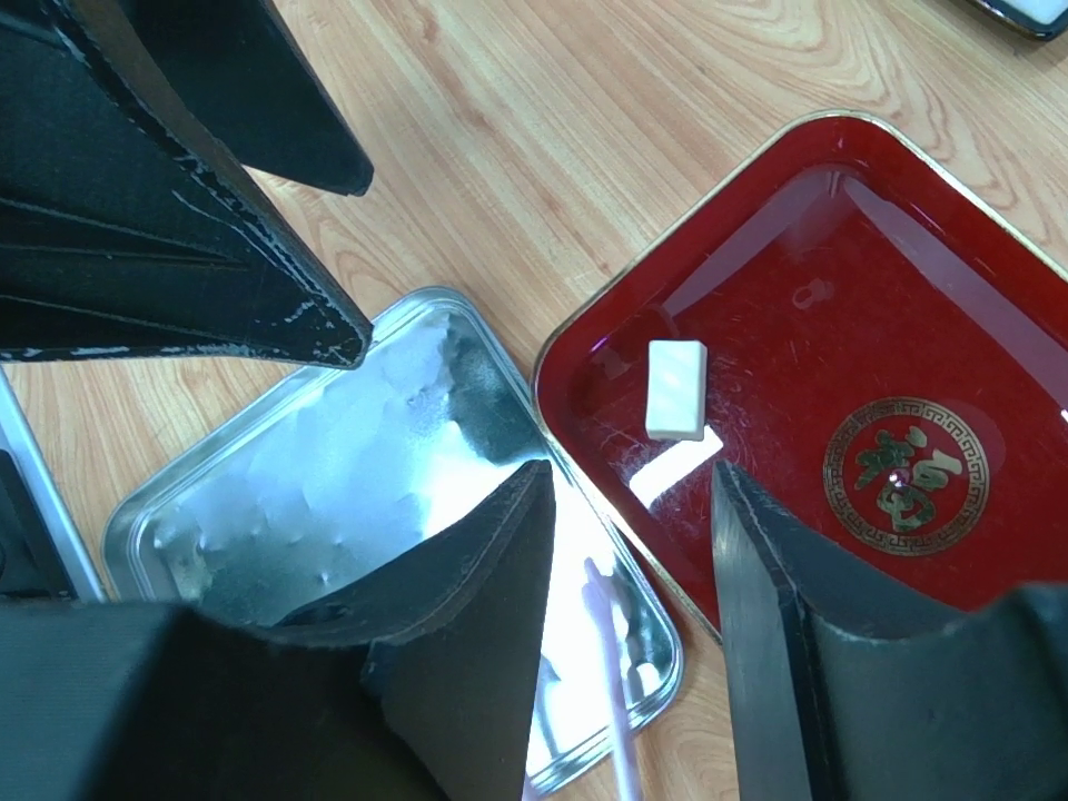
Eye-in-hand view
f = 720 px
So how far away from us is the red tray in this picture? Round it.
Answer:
25 centimetres.
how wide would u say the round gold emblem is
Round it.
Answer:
Close to 6 centimetres.
